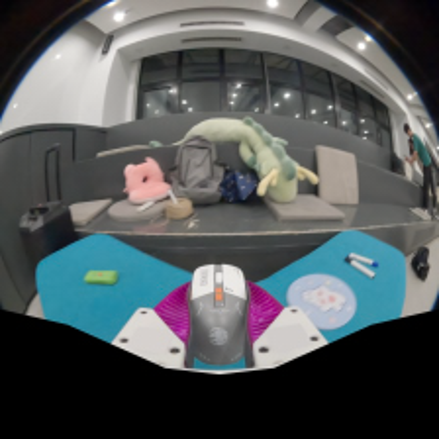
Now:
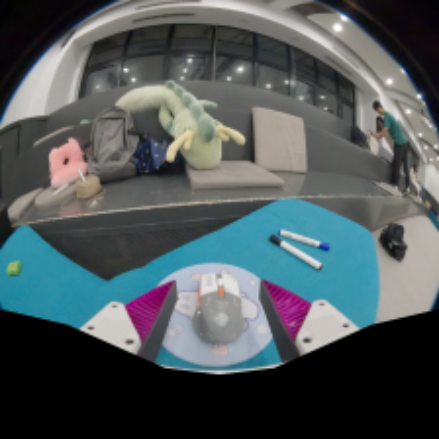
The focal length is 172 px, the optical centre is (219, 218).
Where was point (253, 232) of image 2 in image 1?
[333, 255]
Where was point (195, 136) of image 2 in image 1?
[279, 174]
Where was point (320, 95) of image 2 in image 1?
[360, 118]
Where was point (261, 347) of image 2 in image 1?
[350, 316]
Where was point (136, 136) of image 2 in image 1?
[221, 167]
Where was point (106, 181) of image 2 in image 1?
[193, 204]
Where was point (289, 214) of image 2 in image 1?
[352, 242]
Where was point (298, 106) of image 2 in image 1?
[346, 138]
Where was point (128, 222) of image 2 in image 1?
[231, 244]
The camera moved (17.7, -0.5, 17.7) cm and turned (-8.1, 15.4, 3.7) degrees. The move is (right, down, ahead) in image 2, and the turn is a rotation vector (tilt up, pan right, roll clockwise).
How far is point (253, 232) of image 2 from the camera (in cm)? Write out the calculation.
Match in image 1: (333, 255)
Lens distortion: too large to triangulate
Depth by eye ≈ 43.4 cm
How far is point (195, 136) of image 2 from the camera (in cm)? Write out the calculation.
Match in image 1: (279, 174)
Lens distortion: too large to triangulate
Depth by eye ≈ 71.8 cm
